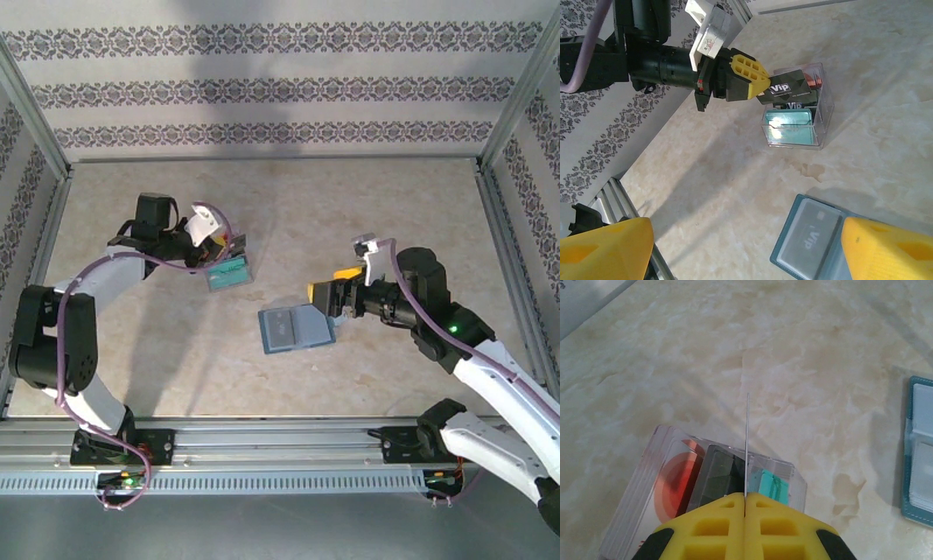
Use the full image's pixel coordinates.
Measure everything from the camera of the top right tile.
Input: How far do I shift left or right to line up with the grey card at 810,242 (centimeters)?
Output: right by 8.4
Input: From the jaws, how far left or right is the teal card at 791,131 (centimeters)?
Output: right by 7.7
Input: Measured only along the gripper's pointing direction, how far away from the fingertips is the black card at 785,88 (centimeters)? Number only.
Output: 26.9
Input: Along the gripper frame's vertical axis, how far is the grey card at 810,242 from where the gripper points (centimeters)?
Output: down by 17.4
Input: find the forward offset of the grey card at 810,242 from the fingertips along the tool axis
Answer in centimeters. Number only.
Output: 14.2
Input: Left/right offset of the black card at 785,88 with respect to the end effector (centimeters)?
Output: right by 5.8
